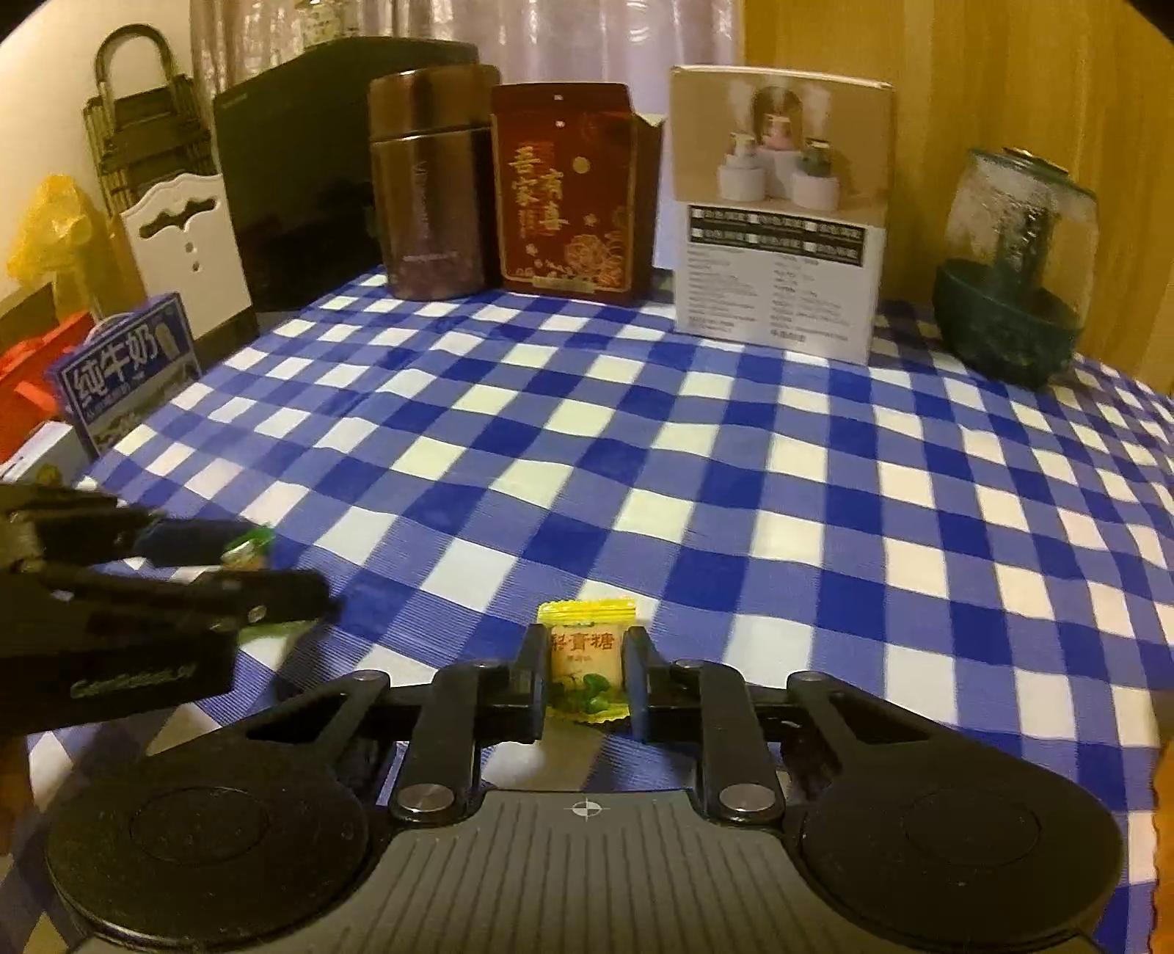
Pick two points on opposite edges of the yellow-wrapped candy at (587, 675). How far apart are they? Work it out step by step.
Real size ≈ 3.2 cm
Endpoints: (586, 601), (588, 723)
Size in pixels = √((588 − 586)² + (723 − 601)²) = 122 px
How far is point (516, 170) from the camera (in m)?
0.34
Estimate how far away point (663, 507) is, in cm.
22.1
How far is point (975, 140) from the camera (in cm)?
28.1
